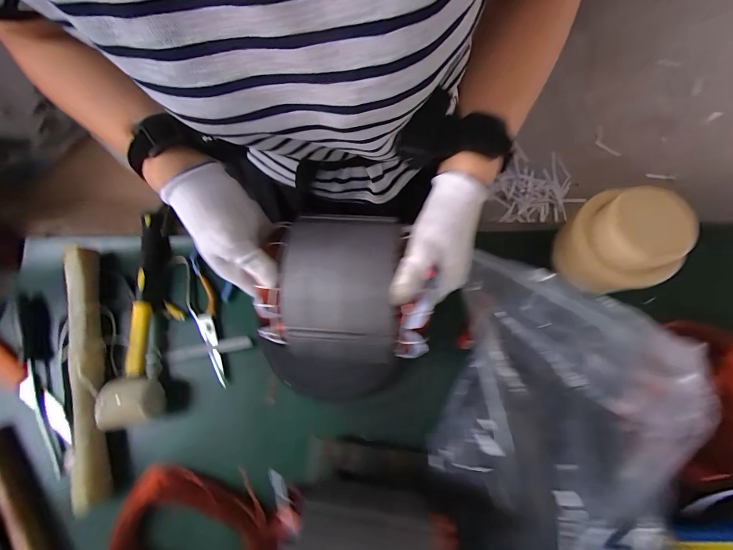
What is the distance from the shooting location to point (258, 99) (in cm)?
21.2

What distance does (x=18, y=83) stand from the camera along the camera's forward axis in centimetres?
64.0

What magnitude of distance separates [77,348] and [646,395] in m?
0.652

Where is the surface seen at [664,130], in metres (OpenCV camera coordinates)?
(1.440, -0.701, 1.577)

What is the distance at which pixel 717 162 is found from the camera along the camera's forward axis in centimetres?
146.5

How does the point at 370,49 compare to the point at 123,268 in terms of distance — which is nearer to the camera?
the point at 370,49

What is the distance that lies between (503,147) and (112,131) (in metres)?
0.338

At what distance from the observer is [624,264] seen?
0.342 m

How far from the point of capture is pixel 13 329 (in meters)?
0.478

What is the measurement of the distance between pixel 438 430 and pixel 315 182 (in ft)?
1.089

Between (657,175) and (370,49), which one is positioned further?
(657,175)

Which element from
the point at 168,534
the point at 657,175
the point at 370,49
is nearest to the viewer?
the point at 370,49

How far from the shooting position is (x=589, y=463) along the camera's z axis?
298 millimetres

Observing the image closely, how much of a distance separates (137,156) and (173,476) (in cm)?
35.4

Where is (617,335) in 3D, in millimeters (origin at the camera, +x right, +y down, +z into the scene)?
(253, 61, 331)

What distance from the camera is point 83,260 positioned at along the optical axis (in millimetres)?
476

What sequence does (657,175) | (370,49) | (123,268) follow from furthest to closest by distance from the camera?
(657,175)
(123,268)
(370,49)

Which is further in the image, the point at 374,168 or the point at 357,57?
the point at 374,168

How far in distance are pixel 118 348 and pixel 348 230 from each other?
39.1 centimetres

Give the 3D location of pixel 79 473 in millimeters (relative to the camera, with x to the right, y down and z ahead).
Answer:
(-328, 226, 381)

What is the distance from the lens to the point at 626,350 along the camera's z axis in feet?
1.064

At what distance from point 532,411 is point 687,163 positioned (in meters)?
1.841

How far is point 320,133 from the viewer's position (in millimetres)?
248
